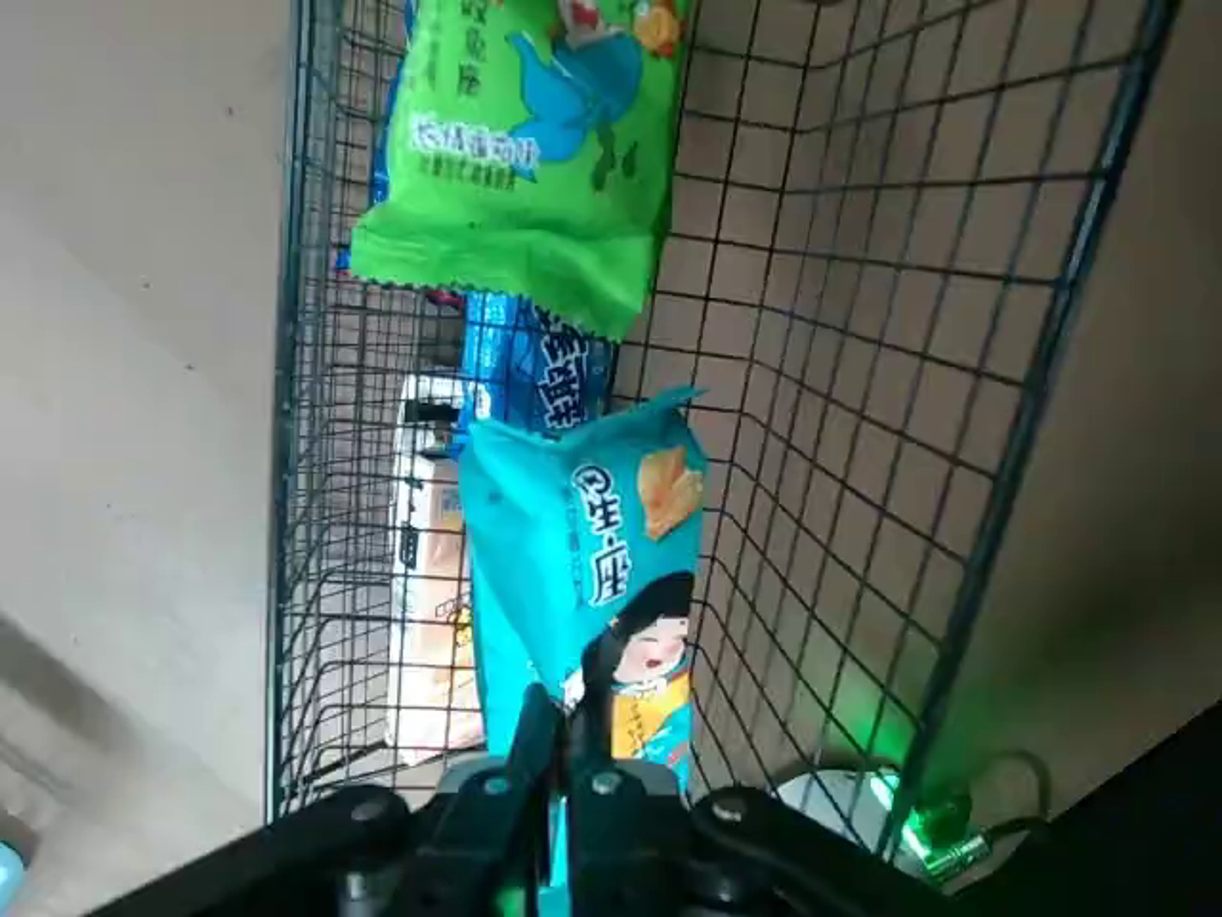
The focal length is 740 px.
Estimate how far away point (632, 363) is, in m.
0.528
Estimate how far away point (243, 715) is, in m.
0.568
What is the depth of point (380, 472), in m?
0.526
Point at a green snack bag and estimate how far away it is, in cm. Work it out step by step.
Location: (531, 125)
Edge pixels: (396, 107), (669, 173)
Size in the image = √((669 - 396)² + (173 - 107)²) = 281 px
Real size ≈ 4.7 cm
Distance = focal length · real size / size in the image = 740 · 4.7 / 281 = 12.4 cm
